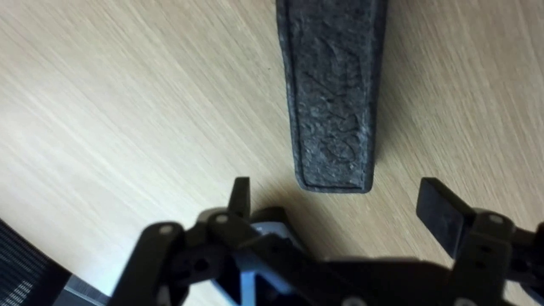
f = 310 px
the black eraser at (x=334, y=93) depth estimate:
15.8 cm
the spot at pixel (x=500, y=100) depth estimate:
17.0 cm
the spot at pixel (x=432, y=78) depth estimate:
17.1 cm
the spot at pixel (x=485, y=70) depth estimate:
16.3 cm
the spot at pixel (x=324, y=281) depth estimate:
7.6 cm
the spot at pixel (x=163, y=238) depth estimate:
10.2 cm
